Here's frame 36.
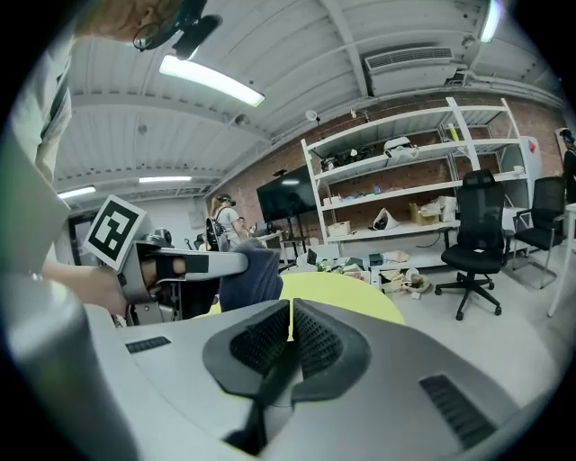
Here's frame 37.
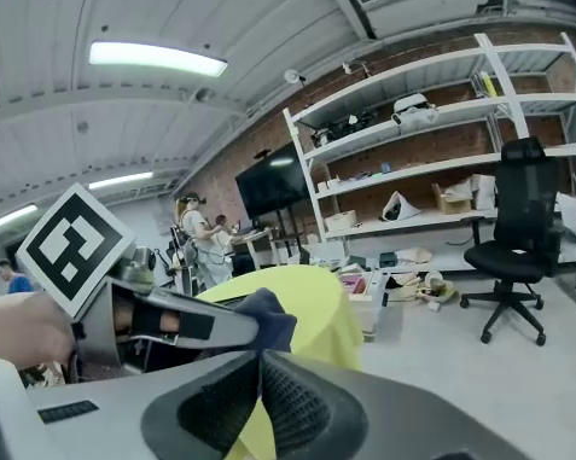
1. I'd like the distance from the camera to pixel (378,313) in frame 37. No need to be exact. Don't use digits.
Three feet
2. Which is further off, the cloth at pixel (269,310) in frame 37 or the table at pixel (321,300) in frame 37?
The table
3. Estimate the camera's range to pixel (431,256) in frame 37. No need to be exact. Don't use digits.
Five feet
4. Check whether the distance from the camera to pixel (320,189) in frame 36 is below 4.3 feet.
No
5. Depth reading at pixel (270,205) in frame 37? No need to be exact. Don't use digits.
Nine feet
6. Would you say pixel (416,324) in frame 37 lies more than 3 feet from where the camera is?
Yes
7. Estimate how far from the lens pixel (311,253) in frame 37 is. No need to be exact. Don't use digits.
Ten feet
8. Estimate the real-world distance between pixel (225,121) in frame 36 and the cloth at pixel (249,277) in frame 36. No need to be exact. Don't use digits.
Nine feet
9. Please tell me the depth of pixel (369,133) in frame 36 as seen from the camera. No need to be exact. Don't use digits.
Five feet
